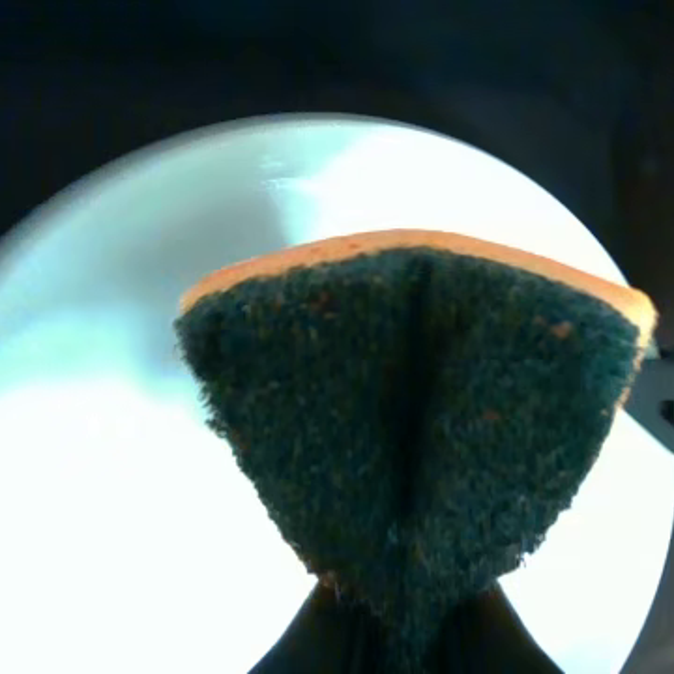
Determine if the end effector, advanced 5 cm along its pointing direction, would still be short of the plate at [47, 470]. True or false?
false
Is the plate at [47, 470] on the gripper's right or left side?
left
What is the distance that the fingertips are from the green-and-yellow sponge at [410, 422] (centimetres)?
around 3.5 cm
